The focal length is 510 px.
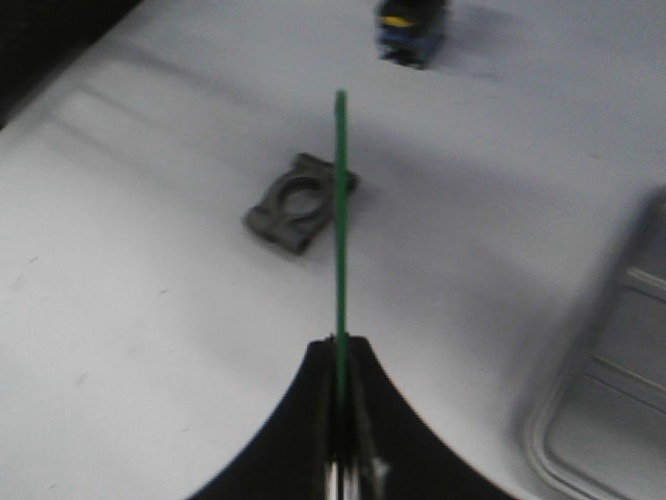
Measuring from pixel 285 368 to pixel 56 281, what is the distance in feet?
0.484

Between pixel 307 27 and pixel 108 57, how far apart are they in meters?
0.152

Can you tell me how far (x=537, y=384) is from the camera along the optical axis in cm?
21.5

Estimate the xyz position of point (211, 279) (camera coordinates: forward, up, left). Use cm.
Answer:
(27.3, -2.2, 6.3)

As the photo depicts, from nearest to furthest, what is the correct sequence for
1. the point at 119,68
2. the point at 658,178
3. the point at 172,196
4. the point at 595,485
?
the point at 595,485
the point at 658,178
the point at 172,196
the point at 119,68

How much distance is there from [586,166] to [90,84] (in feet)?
1.085

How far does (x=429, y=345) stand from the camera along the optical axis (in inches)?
9.21

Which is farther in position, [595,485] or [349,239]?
[349,239]

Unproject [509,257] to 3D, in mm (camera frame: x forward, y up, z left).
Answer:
(246, -9, -86)

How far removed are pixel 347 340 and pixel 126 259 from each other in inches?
8.39

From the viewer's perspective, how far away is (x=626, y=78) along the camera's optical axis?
28.3cm

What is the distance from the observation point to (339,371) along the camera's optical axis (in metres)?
0.097

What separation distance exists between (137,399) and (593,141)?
263 millimetres

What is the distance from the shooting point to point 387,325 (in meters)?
0.242

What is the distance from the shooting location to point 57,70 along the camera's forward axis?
0.388 metres

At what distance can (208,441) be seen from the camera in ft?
0.763

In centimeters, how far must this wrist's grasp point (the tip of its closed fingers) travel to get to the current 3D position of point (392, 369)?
12.1

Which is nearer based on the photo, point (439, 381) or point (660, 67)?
point (439, 381)

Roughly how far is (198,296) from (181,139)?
0.113 m

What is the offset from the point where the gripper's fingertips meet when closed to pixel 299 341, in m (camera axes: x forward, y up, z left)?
(0.130, -0.018, 0.018)

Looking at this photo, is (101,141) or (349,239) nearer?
(349,239)

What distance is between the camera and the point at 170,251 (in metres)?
0.287

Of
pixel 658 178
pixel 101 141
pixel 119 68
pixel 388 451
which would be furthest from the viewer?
pixel 119 68

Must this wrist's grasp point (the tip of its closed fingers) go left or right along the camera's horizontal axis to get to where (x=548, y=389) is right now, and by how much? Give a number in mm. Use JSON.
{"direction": "right", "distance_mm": 87}

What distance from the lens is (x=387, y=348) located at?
237 mm

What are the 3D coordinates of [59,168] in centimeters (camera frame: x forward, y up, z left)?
(33.7, 4.6, 17.6)

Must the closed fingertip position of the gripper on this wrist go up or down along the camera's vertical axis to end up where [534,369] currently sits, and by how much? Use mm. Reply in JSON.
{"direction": "down", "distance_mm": 24}
